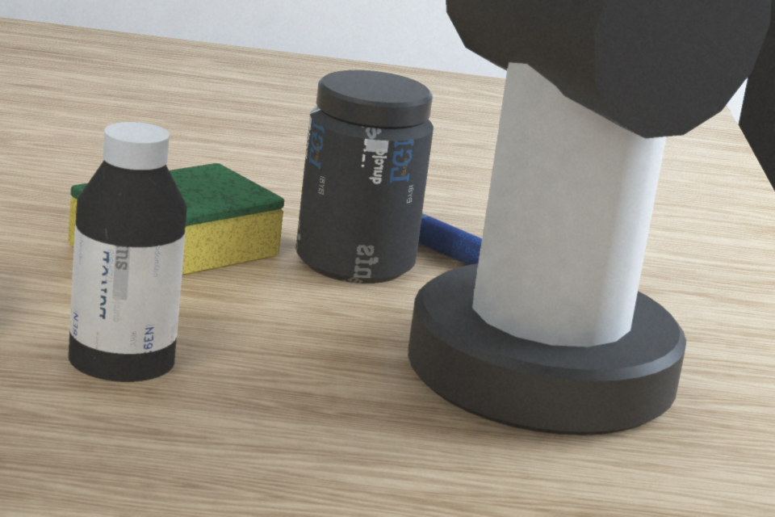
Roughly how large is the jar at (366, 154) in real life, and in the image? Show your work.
Real size ≈ 12.0 cm
Endpoints: (351, 282), (377, 71)
Size in pixels = sqrt((377 - 351)^2 + (282 - 71)^2) = 213 px
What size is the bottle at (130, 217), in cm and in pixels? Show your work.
Real size ≈ 12.3 cm
Endpoints: (119, 381), (137, 122)
Size in pixels = sqrt((137 - 119)^2 + (381 - 122)^2) = 260 px
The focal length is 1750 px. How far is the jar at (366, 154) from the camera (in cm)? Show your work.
Distance from the camera = focal length * real size / size in pixels = 1750 * 12.0 / 213 = 98.6 cm
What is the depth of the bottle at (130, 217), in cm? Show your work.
Distance from the camera = focal length * real size / size in pixels = 1750 * 12.3 / 260 = 82.8 cm
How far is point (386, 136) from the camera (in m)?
0.94
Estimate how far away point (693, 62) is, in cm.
78.9
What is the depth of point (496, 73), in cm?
140.7
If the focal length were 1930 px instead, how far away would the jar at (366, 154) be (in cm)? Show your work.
Distance from the camera = focal length * real size / size in pixels = 1930 * 12.0 / 213 = 108.7 cm
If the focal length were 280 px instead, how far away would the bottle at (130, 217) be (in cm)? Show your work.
Distance from the camera = focal length * real size / size in pixels = 280 * 12.3 / 260 = 13.2 cm
